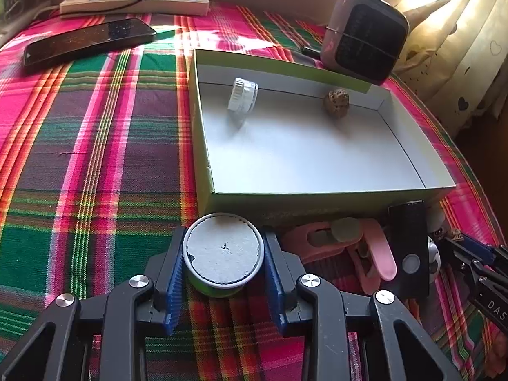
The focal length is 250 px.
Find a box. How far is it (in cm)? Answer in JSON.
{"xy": [294, 163], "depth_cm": 18.1}
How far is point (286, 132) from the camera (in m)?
0.20
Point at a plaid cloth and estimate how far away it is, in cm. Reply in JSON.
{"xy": [49, 183], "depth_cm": 13.1}
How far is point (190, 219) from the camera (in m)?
0.14
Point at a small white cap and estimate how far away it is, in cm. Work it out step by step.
Pixel: (244, 91)
Opposite edges: (239, 113), (247, 80)
Size in the image = sqrt((247 - 239)**2 + (113 - 80)**2) = 34 px
Physical size ~ 2.7 cm
Depth = focal length * physical size / size in the image = 250 * 2.7 / 34 = 19.9 cm
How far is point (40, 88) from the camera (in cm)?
18.1
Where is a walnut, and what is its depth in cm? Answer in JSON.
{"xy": [337, 100], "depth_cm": 21.6}
